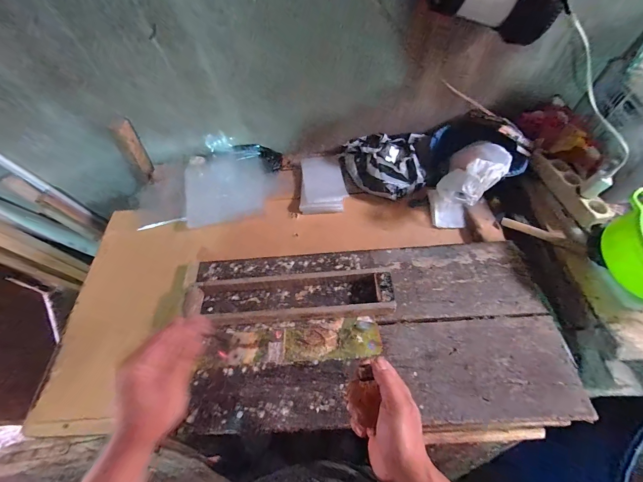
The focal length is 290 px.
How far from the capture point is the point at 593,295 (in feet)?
1.94

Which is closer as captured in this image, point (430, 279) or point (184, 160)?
point (430, 279)

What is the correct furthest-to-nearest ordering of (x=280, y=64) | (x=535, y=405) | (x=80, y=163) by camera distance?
(x=80, y=163)
(x=280, y=64)
(x=535, y=405)

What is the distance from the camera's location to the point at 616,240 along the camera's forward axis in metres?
0.56

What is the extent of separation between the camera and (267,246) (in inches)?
28.68

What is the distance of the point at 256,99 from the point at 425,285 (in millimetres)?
649

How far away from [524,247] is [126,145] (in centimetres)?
111.8

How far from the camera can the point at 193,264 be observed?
0.69 meters

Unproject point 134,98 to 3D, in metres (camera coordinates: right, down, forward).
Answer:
(-0.497, -0.380, 0.769)

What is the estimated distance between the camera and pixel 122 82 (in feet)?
2.42

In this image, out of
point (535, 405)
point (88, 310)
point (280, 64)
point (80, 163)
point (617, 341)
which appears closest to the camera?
point (535, 405)

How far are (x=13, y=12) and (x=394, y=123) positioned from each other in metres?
0.91

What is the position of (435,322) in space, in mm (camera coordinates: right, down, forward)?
(226, 163, 575)

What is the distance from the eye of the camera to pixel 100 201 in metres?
1.18

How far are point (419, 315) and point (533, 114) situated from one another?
1.995 ft

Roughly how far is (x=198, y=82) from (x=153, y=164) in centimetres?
31.2

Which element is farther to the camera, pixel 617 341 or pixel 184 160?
pixel 184 160

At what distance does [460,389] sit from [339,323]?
0.24 m

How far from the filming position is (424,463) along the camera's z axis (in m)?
0.30

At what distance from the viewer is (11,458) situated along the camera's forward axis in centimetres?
56.2

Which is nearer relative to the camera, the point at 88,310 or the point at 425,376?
the point at 425,376

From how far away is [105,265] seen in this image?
0.68m

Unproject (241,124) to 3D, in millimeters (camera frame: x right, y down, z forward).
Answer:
(-237, -345, 852)
